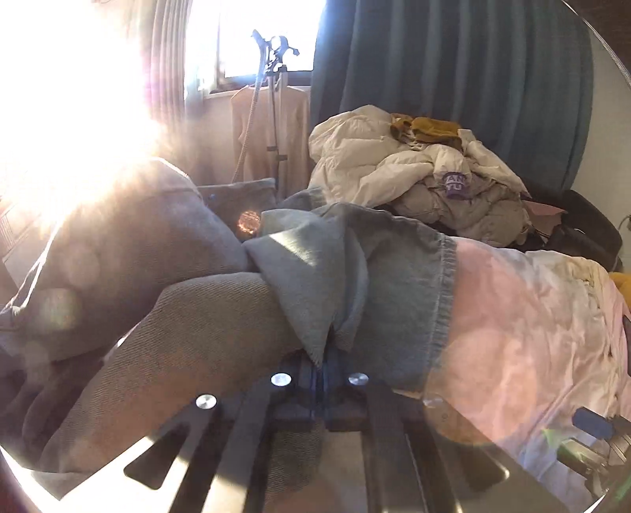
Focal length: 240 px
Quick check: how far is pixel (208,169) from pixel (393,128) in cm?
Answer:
111.0
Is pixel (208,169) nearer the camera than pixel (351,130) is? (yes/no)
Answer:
No
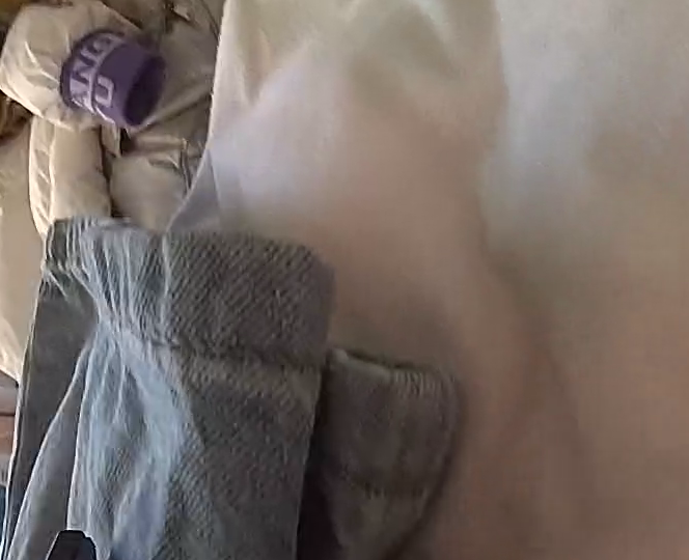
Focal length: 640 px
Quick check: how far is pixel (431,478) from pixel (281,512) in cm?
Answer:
2.4
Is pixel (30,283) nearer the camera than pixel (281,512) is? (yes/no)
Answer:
No
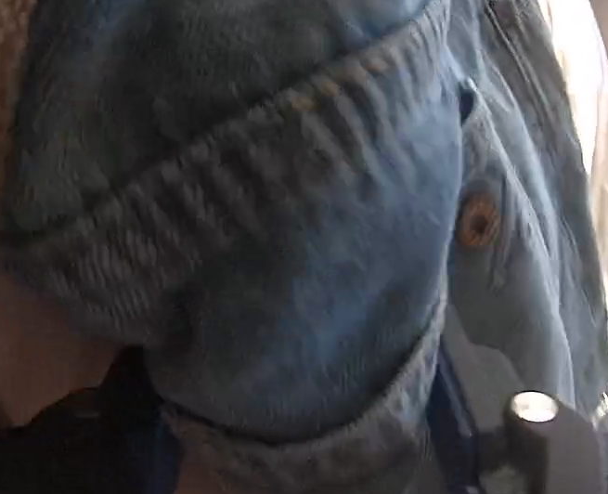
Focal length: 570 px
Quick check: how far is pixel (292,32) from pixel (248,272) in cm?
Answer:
2.9
